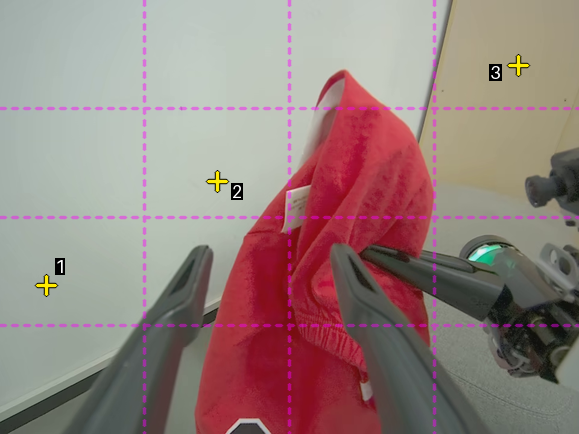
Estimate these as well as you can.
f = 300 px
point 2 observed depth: 28.9in
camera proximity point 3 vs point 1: point 1
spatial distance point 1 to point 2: 16.5in
